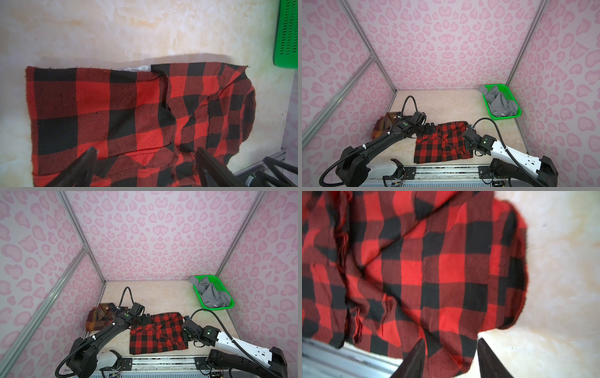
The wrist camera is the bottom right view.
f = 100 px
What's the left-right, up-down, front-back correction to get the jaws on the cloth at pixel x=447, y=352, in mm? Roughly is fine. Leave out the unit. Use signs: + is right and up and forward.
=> [-3, -77, 41]
